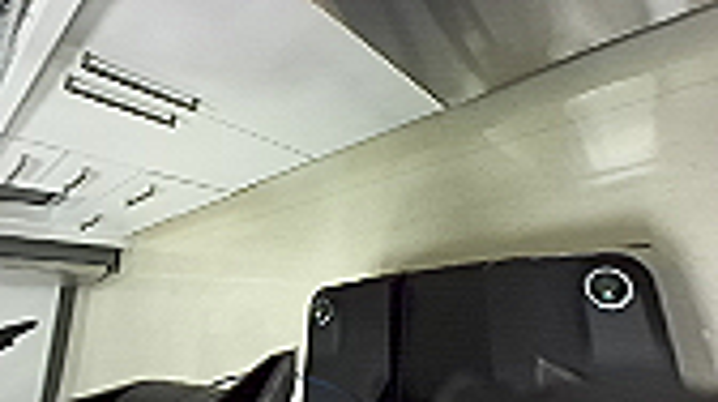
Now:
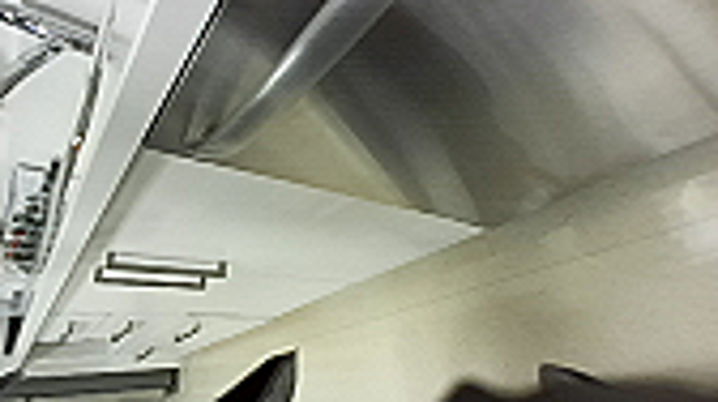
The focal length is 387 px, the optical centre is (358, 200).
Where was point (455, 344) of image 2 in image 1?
[397, 212]
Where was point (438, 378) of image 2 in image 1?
[378, 241]
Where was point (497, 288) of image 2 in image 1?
[443, 165]
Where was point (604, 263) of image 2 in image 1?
[535, 143]
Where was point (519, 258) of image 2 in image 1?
[466, 139]
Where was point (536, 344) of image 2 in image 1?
[466, 209]
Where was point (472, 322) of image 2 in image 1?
[415, 194]
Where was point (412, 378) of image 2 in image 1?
[355, 242]
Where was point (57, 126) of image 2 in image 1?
out of view
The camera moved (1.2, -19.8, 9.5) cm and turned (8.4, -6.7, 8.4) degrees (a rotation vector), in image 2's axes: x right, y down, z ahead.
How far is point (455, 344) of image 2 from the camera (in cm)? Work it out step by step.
Same point in image 1: (397, 212)
Lens distortion: small
Corrected for the turn = (397, 212) rotated by (-8.4, 6.7, -8.4) degrees = (450, 261)
Disparity in y = 261 - 344 = -83 px
Pixels from centre = 261 - 200 = 61 px
Depth = (focal length * move down - pixels from centre * move ahead) / disparity = (387 * (-19.8) - 61 * 9.5) / (-83) = (-7662.6 - 579.5) / (-83) = -8242.1 / (-83) = 99.3 cm
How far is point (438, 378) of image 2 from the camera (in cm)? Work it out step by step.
Same point in image 1: (378, 241)
Lens distortion: small
Corrected for the turn = (378, 241) rotated by (-8.4, 6.7, -8.4) degrees = (435, 294)
Disparity in y = 294 - 378 = -84 px
Pixels from centre = 294 - 200 = 94 px
Depth = (focal length * move down - pixels from centre * move ahead) / disparity = (387 * (-19.8) - 94 * 9.5) / (-84) = (-7662.6 - 893) / (-84) = -8555.6 / (-84) = 101.9 cm
